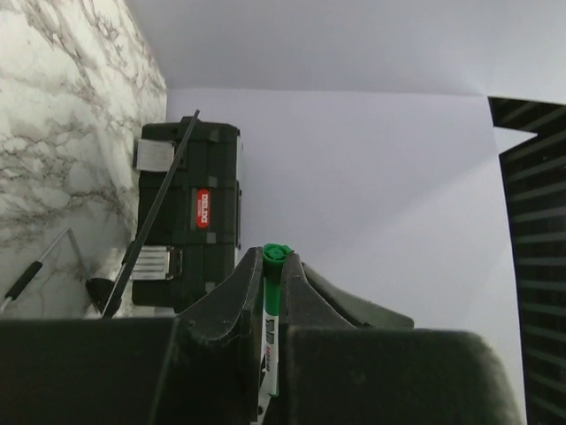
Give me the depth of the surface at 387,224.
A. 95 cm
B. 371 cm
C. 188 cm
D. 733 cm

A

At what distance from the camera does the surface at 210,284 appear?
A. 27 cm
B. 70 cm
C. 43 cm
D. 16 cm

B

Depth to the surface at 527,166, please.
A. 100 cm
B. 286 cm
C. 169 cm
D. 484 cm

B

Farther one, the surface at 222,193 or the surface at 421,203?
A. the surface at 222,193
B. the surface at 421,203

B

Can you measure the surface at 210,284 to the surface at 421,203?
A. 170 cm
B. 37 cm
C. 62 cm
D. 102 cm

C

